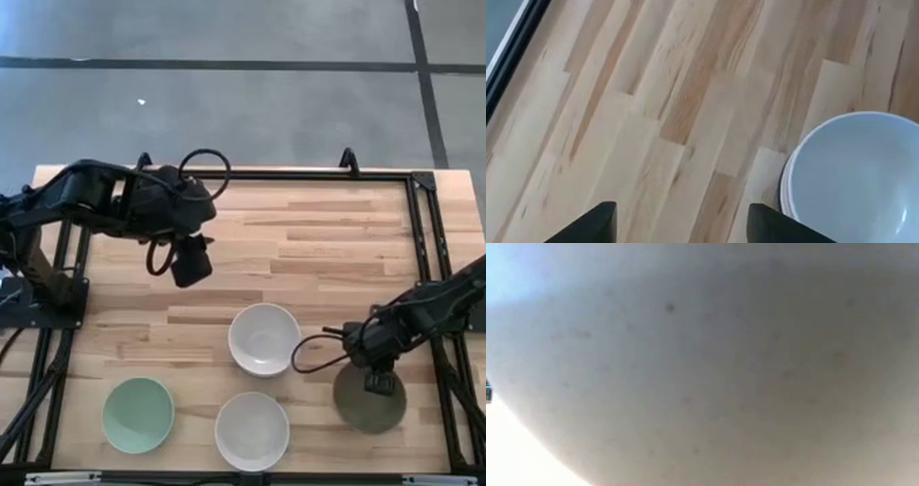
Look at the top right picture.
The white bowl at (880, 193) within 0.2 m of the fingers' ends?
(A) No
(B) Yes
A
